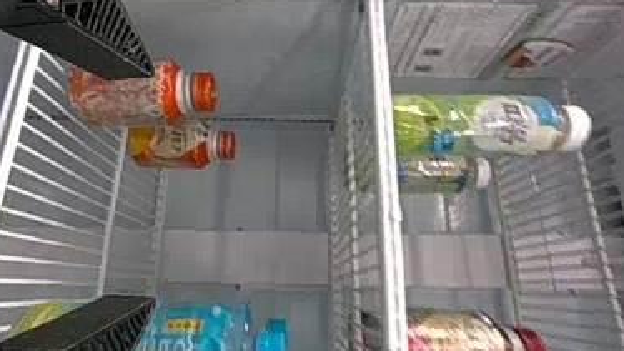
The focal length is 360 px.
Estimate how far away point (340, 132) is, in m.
0.535
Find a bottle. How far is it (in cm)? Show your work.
Location: (152, 100)
Endpoints: (70, 96), (215, 90)
Apparent size = sqrt((215 - 70)^2 + (96 - 90)^2) = 145 px
True size ≈ 13.1 cm
Distance = focal length * true size / apparent size = 360 * 13.1 / 145 = 32.5 cm
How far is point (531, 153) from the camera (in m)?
0.307
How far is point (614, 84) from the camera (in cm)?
47.4
